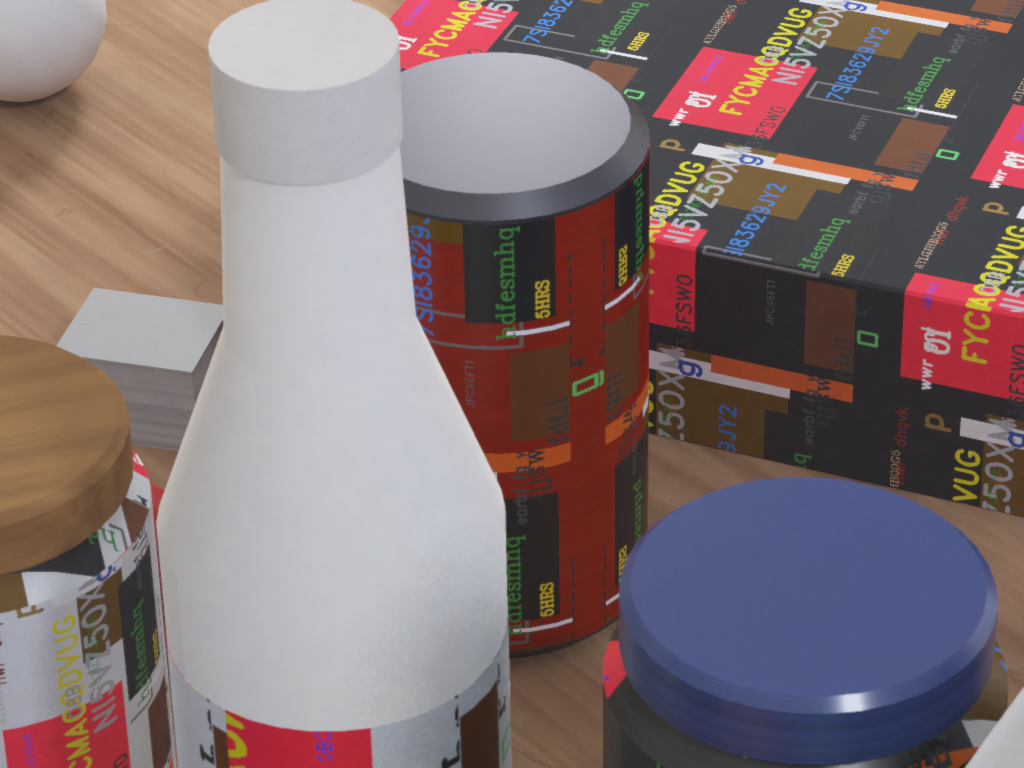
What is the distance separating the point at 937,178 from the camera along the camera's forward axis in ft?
2.82

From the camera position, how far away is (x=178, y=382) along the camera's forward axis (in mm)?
859

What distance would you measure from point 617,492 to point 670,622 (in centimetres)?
18.2

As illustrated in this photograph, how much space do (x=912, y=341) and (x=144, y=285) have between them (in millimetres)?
214

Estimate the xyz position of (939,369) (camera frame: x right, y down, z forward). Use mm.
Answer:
(98, -3, 829)

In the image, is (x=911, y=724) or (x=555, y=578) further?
(x=555, y=578)

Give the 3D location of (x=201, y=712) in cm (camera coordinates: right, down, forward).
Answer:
(-5.3, 5.6, 61.9)

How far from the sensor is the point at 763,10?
93.0 cm

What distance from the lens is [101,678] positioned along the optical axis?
2.330ft

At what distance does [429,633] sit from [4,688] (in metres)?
0.13

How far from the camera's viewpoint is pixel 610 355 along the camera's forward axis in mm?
765

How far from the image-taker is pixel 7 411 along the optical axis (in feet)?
2.32

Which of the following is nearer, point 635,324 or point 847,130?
point 635,324

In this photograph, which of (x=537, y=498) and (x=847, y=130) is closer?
(x=537, y=498)

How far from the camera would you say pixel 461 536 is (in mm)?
603

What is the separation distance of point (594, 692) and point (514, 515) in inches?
1.84

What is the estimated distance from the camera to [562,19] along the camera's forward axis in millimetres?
927
